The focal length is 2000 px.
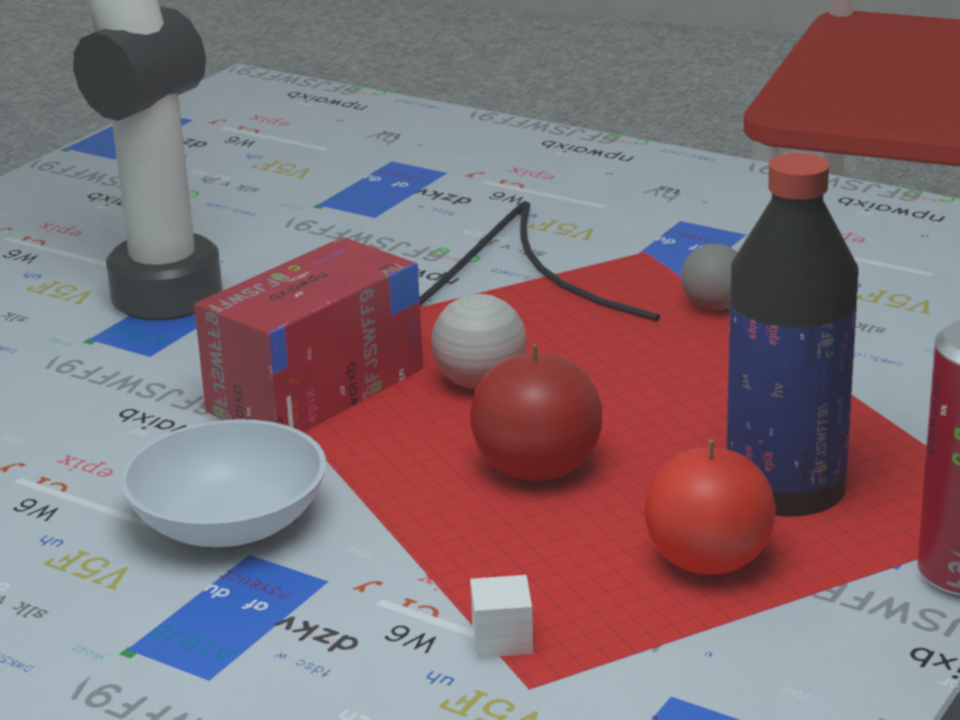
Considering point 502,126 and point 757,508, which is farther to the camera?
point 502,126

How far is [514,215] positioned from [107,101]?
0.320 m

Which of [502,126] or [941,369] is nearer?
[941,369]

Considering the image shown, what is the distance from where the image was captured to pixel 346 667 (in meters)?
0.958

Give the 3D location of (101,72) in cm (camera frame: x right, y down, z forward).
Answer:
(-23.3, -17.7, 123.5)

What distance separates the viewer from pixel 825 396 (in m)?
1.033

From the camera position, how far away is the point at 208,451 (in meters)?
1.110

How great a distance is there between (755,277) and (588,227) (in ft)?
1.340

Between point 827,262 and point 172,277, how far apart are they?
466 millimetres

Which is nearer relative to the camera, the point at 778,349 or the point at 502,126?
the point at 778,349

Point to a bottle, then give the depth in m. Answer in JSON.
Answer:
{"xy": [793, 341], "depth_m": 1.015}

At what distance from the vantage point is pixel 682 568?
1011 millimetres

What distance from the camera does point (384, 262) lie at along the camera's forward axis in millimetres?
1196

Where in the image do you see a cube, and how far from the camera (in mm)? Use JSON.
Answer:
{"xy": [502, 616], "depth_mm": 950}

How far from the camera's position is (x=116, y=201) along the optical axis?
4.872ft

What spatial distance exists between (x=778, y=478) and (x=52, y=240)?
2.000ft

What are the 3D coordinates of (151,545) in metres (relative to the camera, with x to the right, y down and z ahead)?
(-0.174, 0.098, 1.061)

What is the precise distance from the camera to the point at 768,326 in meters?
1.016

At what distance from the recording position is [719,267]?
4.134ft
